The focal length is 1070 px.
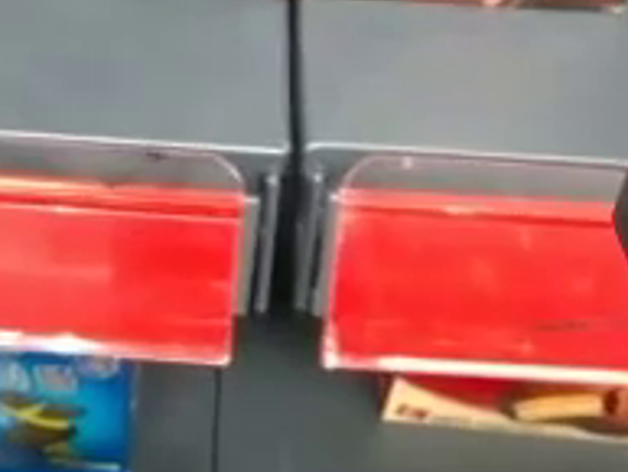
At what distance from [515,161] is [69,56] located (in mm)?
100

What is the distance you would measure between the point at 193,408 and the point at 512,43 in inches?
16.69

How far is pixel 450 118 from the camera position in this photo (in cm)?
23.3

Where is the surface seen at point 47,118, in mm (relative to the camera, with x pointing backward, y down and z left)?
(-223, -25, 58)

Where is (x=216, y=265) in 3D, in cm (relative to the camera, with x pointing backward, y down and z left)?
(-22.6, 0.6, 2.1)

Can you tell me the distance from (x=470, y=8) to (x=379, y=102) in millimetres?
40

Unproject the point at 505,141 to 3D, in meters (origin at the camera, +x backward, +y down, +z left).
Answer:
(-0.230, -0.020, -0.039)

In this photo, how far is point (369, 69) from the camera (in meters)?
0.241

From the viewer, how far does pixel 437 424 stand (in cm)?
64.6

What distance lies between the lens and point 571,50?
25.1 cm

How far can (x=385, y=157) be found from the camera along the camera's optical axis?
0.225 metres

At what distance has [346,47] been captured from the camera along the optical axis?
24.4 centimetres

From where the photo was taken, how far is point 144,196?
21.8cm

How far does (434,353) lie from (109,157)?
0.082m

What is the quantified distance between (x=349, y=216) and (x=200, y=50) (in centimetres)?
5.4

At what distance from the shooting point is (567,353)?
23.8cm

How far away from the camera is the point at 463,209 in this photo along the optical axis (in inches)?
8.80

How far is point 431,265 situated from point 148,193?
2.39 inches
